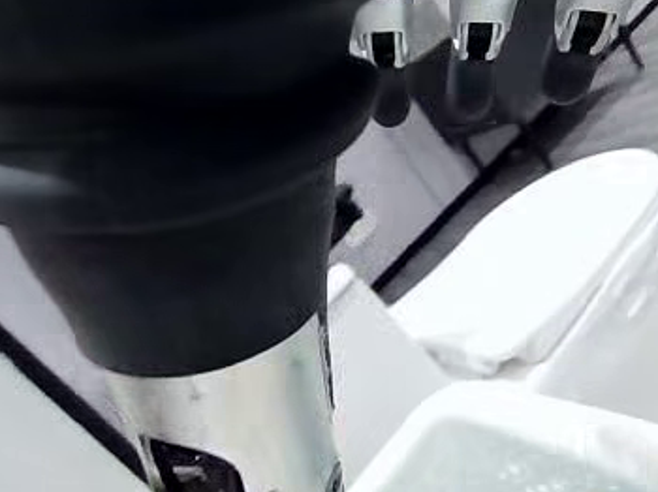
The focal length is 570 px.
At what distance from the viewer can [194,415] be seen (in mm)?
71

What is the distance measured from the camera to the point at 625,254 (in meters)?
0.69

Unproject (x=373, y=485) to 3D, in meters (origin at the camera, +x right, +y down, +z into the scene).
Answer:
(0.025, 0.134, 0.319)

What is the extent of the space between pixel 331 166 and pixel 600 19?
4.02 inches

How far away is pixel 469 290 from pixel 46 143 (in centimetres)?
82.9

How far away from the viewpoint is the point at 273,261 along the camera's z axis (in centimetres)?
6.6

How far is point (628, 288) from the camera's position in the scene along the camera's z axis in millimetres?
681

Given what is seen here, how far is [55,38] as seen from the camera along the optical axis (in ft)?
0.17

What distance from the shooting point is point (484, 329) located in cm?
72.4

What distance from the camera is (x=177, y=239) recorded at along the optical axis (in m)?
0.06

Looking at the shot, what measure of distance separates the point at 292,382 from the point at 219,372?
10 mm

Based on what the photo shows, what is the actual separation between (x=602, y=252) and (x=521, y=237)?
185mm

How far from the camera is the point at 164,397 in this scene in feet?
0.23

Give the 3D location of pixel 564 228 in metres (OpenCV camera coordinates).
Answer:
(0.353, -0.026, 0.816)

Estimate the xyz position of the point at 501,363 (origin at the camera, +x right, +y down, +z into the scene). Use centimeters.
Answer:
(20.5, 14.0, 66.0)

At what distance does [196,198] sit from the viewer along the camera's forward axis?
58 mm

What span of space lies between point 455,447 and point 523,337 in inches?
14.45
